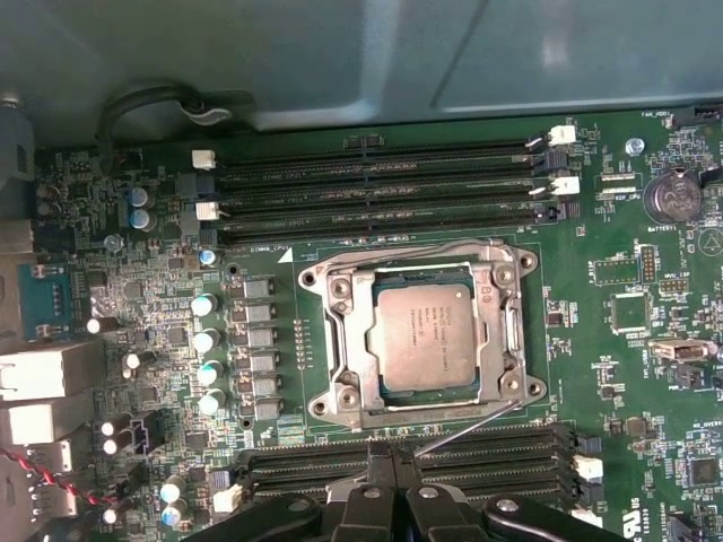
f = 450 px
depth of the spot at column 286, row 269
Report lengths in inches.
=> ~8 in
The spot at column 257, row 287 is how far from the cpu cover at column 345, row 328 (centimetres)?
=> ~4 cm
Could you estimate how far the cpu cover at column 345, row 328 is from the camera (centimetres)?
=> ~19 cm
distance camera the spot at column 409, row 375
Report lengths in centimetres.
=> ~19 cm
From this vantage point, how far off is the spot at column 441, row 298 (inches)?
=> ~7 in
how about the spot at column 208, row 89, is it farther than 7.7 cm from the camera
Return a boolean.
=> True
